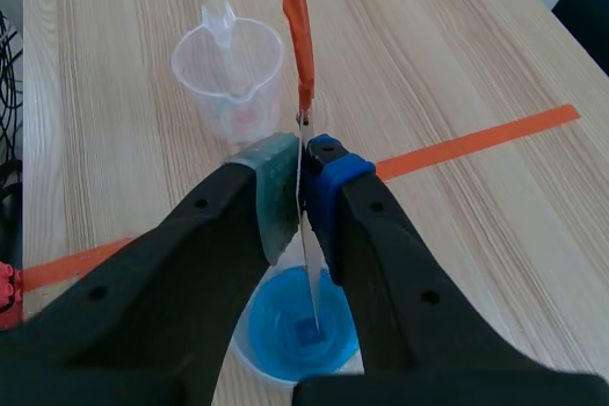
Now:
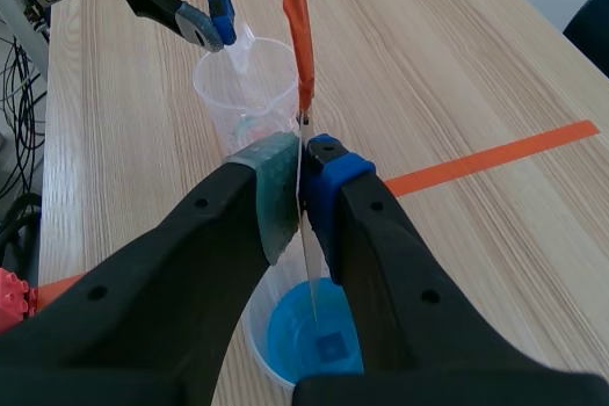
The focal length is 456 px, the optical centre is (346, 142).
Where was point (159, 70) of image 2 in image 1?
[139, 44]
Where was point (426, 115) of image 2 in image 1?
[410, 97]
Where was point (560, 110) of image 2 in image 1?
[544, 94]
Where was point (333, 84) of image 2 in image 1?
[317, 62]
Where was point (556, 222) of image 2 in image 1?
[532, 208]
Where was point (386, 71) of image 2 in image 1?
[372, 49]
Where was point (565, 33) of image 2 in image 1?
[554, 11]
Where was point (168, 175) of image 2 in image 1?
[150, 156]
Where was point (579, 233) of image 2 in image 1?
[554, 220]
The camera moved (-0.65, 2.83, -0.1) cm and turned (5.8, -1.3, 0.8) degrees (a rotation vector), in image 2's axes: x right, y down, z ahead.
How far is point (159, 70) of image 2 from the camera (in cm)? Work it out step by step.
Match in image 1: (139, 44)
Lens distortion: small
Without the rotation = (139, 44) rotated by (-5.8, 1.3, -0.8) degrees = (154, 95)
Shift in y = 95 - 70 = 25 px
Pixels from centre = 95 - 142 = -47 px
Depth = (focal length · move down - pixels from centre · move ahead) / shift = (456 · 2.83 - (-47) · (-0.1)) / 25 = (1290.48 - 4.7) / 25 = 1285.78 / 25 = 51.4 cm
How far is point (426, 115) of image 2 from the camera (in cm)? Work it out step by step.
Match in image 1: (410, 97)
Lens distortion: small
Without the rotation = (410, 97) rotated by (-5.8, 1.3, -0.8) degrees = (420, 142)
Shift in y = 142 - 115 = 27 px
Pixels from centre = 142 - 142 = 0 px
Depth = (focal length · move down - pixels from centre · move ahead) / shift = (456 · 2.83 - 0 · (-0.1)) / 27 = (1290.48 - 0) / 27 = 1290.48 / 27 = 47.8 cm
